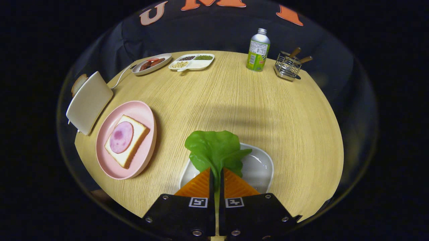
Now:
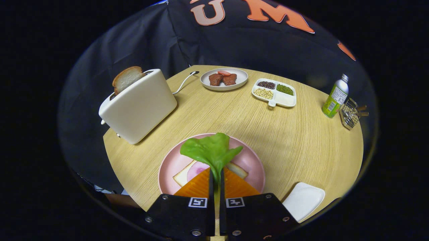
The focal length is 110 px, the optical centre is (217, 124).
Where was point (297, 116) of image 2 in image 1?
[210, 74]
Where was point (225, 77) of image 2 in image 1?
[153, 62]
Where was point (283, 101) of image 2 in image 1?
[196, 65]
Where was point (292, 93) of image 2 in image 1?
[210, 59]
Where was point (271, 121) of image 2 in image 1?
[180, 83]
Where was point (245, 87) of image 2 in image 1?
[167, 65]
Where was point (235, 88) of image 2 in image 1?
[158, 68]
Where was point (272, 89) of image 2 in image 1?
[189, 60]
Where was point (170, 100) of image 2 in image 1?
[107, 91]
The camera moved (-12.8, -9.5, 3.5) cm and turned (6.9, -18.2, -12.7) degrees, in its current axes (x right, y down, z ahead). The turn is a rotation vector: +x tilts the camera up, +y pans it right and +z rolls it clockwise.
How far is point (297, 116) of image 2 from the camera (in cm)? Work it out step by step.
Same point in image 1: (210, 74)
Lens distortion: too large to triangulate
Depth ~ 26.0 cm
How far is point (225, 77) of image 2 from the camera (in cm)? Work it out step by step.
Same point in image 1: (153, 62)
Lens distortion: too large to triangulate
Depth ~ 43.2 cm
